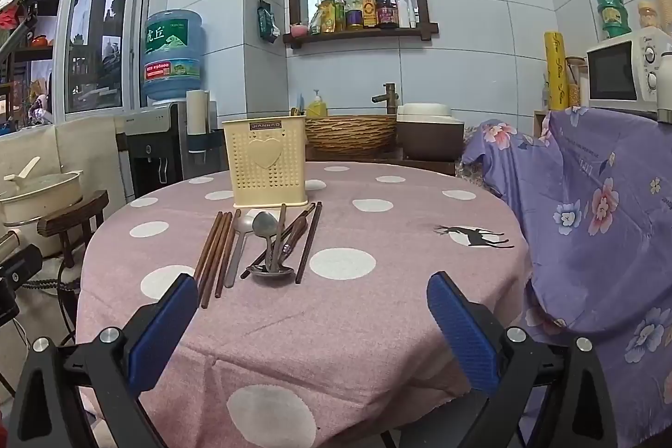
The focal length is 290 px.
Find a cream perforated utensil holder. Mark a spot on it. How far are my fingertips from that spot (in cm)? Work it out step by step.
Where the fingertips would meet: at (314, 272), depth ≈ 12.9 cm
Cream perforated utensil holder: at (265, 150), depth ≈ 46.6 cm
Forward = object depth - fingertip depth = 46.6 - 12.9 = 33.7 cm
Right of the fingertips ≈ -7.7 cm
Down from the fingertips ≈ -10.8 cm
Distance = sqrt(forward^2 + right^2 + down^2) = sqrt(33.7^2 + (-7.7)^2 + (-10.8)^2) = 36.2 cm
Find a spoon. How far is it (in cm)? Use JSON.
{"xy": [242, 226], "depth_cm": 39.5}
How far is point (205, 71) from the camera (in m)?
1.133
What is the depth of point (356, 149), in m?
1.000
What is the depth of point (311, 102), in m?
1.412
